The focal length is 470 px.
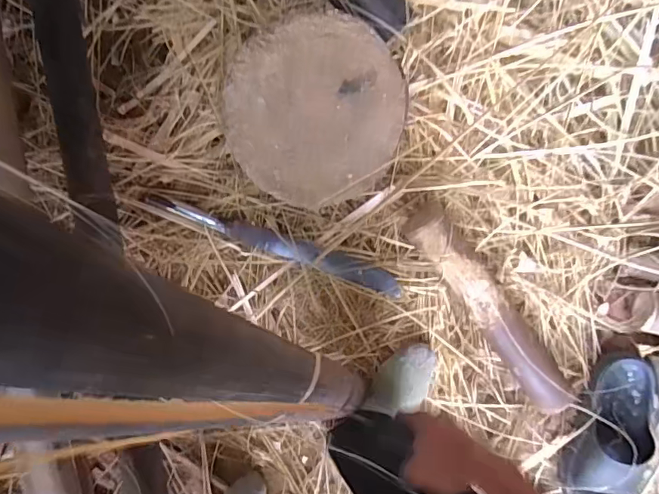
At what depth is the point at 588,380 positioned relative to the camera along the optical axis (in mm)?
856

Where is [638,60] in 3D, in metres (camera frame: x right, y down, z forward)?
(0.426, -0.261, 0.711)

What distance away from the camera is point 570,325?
33.79 inches

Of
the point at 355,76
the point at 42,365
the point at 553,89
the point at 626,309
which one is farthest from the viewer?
the point at 626,309

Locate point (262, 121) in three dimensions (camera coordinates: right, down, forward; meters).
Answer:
(-0.088, -0.162, 0.602)

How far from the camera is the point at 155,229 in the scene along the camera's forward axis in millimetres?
784

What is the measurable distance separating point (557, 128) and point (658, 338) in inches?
15.21

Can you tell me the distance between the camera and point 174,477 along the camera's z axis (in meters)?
0.82

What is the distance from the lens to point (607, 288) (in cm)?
84.7

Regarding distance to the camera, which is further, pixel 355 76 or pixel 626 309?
pixel 626 309

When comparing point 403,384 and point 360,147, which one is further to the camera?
point 403,384

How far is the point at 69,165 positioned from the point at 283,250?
0.36m

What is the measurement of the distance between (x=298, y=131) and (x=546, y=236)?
464 millimetres

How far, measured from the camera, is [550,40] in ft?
2.34

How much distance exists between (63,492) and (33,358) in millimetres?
436

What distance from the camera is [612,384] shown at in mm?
842

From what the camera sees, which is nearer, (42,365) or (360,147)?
(42,365)

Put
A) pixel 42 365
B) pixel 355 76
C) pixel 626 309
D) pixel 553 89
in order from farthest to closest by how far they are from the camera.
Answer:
pixel 626 309, pixel 553 89, pixel 355 76, pixel 42 365

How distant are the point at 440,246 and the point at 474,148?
6.81 inches

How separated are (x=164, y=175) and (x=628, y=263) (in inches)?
30.37

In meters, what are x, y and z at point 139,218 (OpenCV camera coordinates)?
(-0.327, -0.048, 0.776)

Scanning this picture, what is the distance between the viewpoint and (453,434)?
509mm

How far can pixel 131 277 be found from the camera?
14.6 cm
